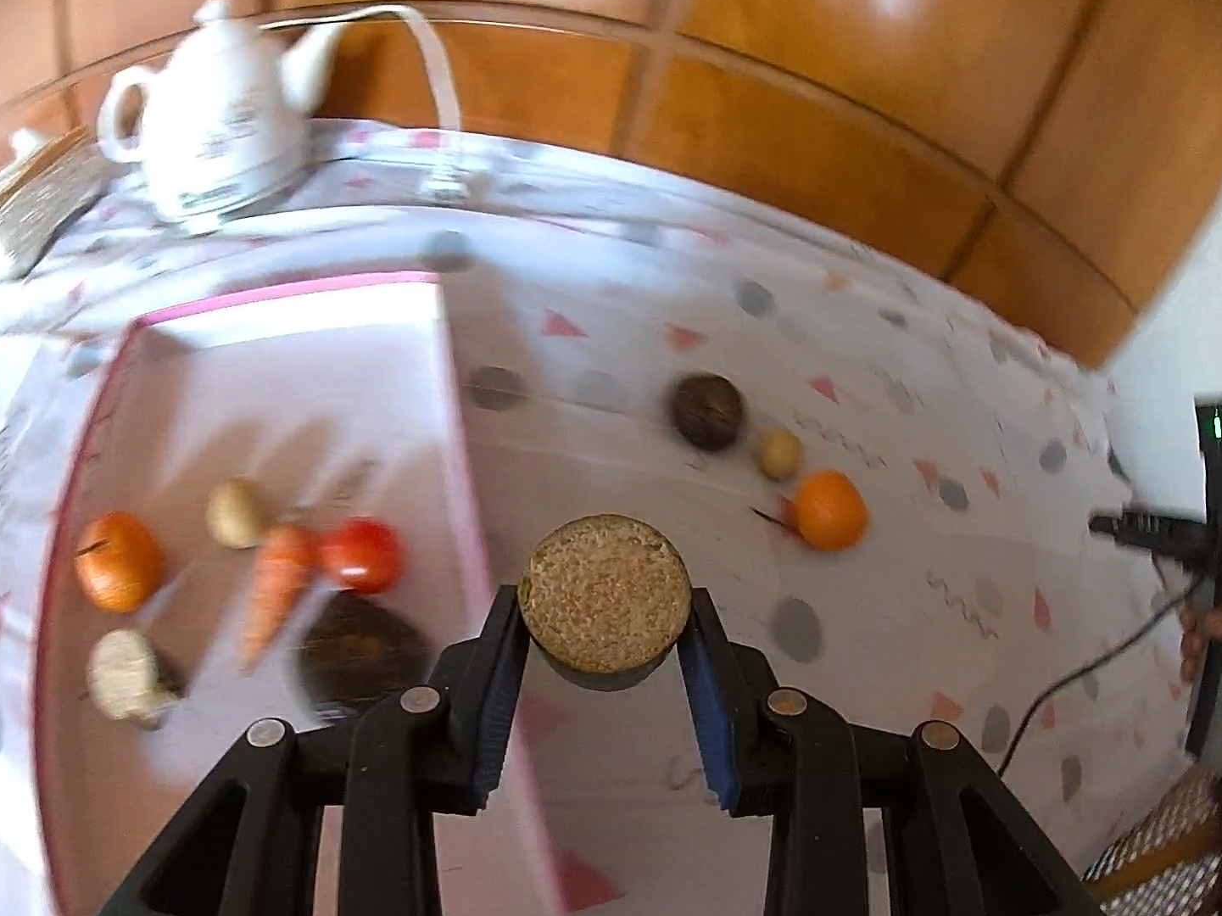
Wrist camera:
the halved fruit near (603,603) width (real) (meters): 0.035
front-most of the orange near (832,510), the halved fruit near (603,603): halved fruit
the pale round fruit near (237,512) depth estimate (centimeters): 16.2
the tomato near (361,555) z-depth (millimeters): 163
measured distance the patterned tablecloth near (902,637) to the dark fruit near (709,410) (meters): 0.156
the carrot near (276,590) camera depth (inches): 6.2
